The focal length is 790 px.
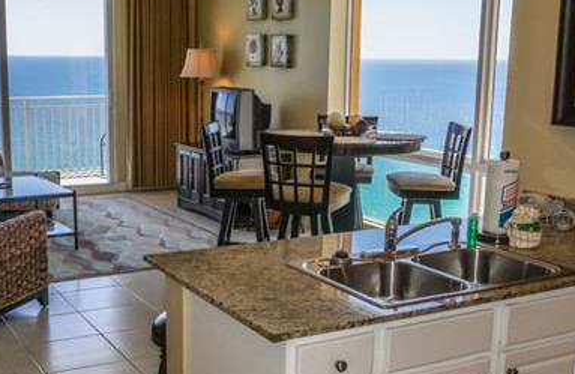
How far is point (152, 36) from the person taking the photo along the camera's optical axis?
8.77m

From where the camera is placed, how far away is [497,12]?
5.54 meters

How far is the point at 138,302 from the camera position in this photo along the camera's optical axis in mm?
4878

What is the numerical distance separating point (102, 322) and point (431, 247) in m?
2.30

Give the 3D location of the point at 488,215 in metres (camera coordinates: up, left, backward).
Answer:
(-0.11, -0.76, -3.09)

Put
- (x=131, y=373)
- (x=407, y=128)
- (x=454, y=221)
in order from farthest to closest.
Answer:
(x=407, y=128) → (x=131, y=373) → (x=454, y=221)

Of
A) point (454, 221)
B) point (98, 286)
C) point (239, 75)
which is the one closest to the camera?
point (454, 221)

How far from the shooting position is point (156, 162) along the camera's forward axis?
9.00m

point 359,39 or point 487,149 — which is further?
point 359,39

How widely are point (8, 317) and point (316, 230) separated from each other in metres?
1.98

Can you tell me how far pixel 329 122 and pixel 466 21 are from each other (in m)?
1.39

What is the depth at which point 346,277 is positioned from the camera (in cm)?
262

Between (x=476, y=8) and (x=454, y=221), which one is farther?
(x=476, y=8)

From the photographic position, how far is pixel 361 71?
6962 millimetres

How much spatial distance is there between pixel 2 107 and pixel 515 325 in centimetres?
698

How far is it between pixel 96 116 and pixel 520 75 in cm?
648

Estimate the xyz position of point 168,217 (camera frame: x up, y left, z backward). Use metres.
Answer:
(-0.29, 1.14, -7.50)

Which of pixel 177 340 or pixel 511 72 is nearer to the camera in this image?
pixel 177 340

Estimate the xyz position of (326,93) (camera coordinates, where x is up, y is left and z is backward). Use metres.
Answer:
(0.80, -0.33, -6.95)

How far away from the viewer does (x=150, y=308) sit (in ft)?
15.7

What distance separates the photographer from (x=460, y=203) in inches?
240

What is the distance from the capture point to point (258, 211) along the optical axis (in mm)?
5470

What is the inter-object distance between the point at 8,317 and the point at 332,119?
7.79 feet
